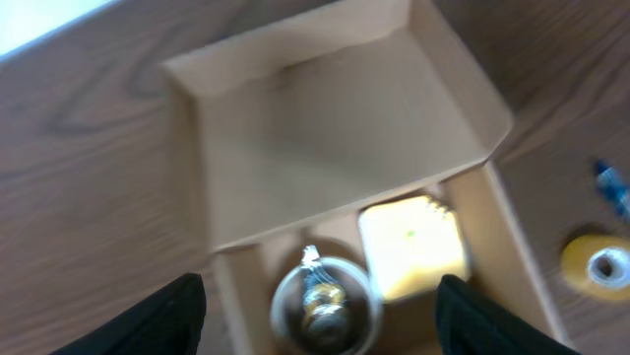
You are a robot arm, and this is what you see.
<question>Hey, is the tape roll within 0.23 m of your fingertips right now? Return JSON.</question>
<answer>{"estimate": false}</answer>
<question>Which way is the box at pixel (340, 108) from the gripper, left or right? Return JSON.</question>
<answer>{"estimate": "right"}</answer>
<question>Which way, up or down in the wrist camera picture, should the jaws move so they point straight at the box at pixel (340, 108)? Return JSON.</question>
<answer>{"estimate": "up"}</answer>
<question>In the direction the fingers point, how far is the box at pixel (340, 108) ahead of the jaws, in meters? Roughly is fine. Return JSON.</question>
<answer>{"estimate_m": 0.16}</answer>
